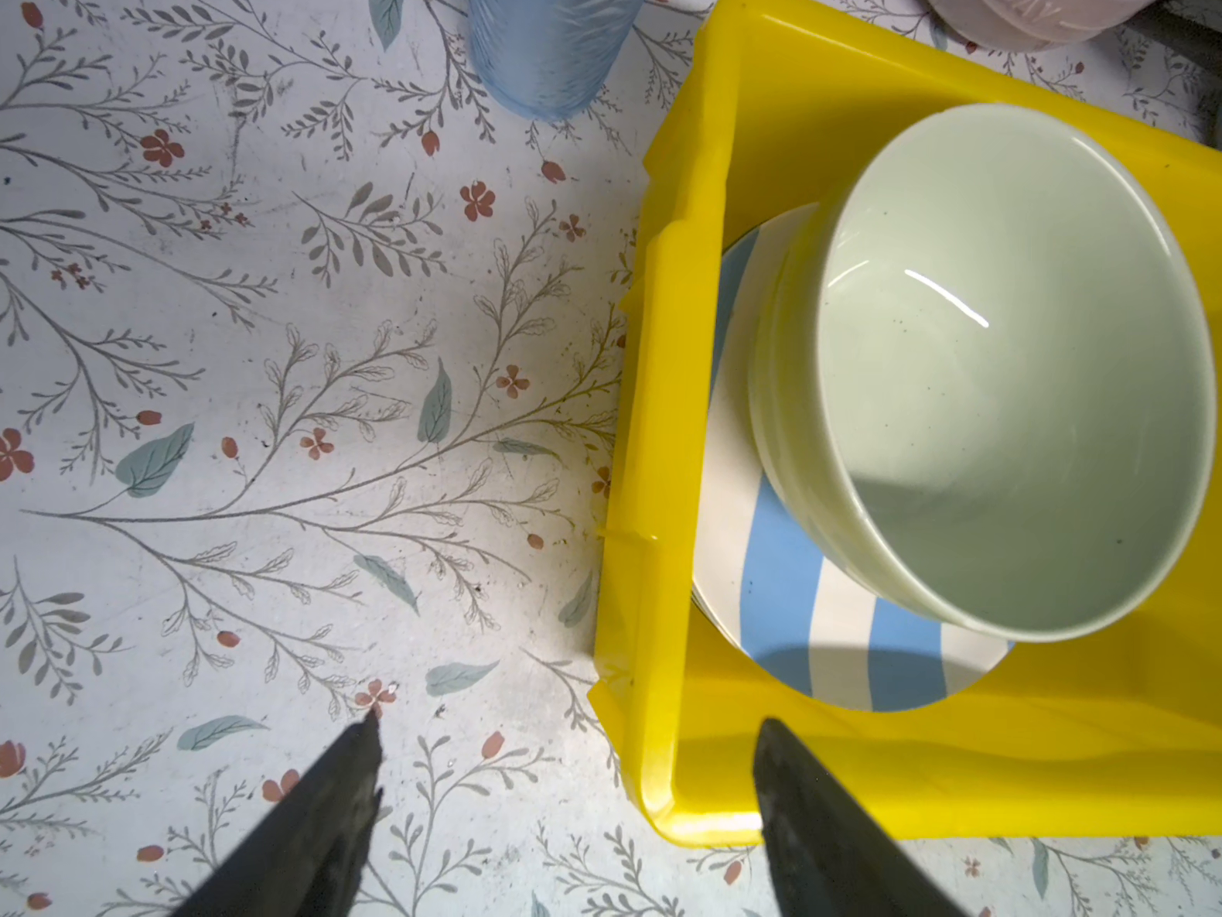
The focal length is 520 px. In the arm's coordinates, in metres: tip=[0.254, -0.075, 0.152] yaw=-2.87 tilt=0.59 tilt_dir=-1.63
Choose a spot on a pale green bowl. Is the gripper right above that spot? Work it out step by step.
Pale green bowl: pixel (986, 370)
Spot straight below the gripper: (488, 606)
Error right in the picture ≈ 0.196 m
Error up in the picture ≈ 0.093 m
Picture right, in the arm's axes = (cos(yaw), sin(yaw)) = (cos(-2.87), sin(-2.87)) = (-0.963, -0.268)
Picture up, in the arm's axes = (-sin(yaw), cos(yaw)) = (0.268, -0.963)
Move = error right · picture right + error up · picture up = 0.196 · (-0.963, -0.268) + 0.093 · (0.268, -0.963) = (-0.164, -0.142) m
Target = tip + move = (0.254, -0.075) + (-0.164, -0.142) = (0.090, -0.217) m
Distance to move = √((-0.164)² + (-0.142)²) = 0.217 m
Lined up (within 0.02 m)? 0.217 ≥ 0.02, so no
